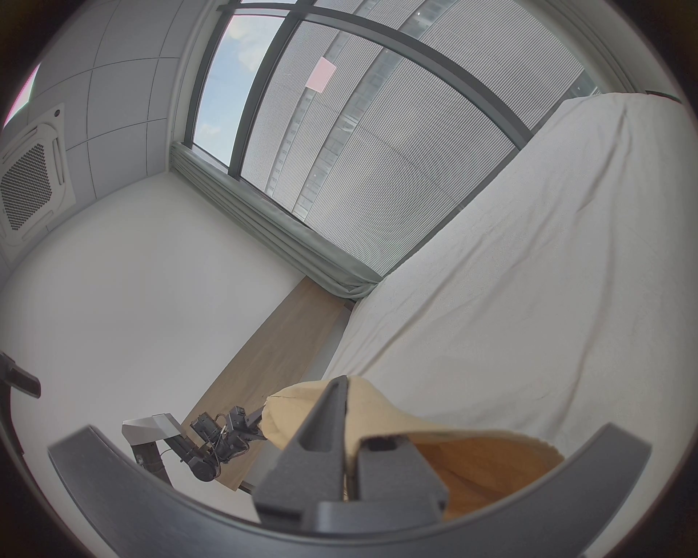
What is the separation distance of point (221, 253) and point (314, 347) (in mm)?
1006

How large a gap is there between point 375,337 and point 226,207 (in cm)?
156.7

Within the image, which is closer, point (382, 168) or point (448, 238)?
point (448, 238)

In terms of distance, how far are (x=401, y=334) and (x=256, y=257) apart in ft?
4.179

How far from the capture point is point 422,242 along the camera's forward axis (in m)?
1.206

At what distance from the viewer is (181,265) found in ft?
3.497

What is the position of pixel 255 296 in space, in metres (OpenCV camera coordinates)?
(-0.653, 0.120, 1.229)

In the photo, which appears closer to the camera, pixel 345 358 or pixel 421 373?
pixel 421 373

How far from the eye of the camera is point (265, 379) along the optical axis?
919mm

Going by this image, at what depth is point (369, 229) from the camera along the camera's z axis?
1287 mm

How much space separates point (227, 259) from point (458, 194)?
5.432 ft

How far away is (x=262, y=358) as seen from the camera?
38.72 inches

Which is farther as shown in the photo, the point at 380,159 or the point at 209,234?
the point at 209,234

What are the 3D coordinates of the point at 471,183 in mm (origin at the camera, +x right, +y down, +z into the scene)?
(725, -567, 909)

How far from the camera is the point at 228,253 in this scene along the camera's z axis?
4.311ft

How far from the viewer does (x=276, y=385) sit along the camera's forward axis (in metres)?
0.925

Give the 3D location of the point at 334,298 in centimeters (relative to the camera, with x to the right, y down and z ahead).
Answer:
(-11.4, 14.8, 148.8)

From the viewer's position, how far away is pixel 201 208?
56.05 inches

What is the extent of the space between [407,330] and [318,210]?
42.05 inches

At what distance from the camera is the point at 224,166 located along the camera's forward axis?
4.687ft

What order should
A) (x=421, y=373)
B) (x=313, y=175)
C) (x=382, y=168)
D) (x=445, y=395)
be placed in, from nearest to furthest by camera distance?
(x=445, y=395), (x=421, y=373), (x=382, y=168), (x=313, y=175)

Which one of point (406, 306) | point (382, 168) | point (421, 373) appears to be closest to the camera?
point (421, 373)

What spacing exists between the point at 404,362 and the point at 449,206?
3.193 feet
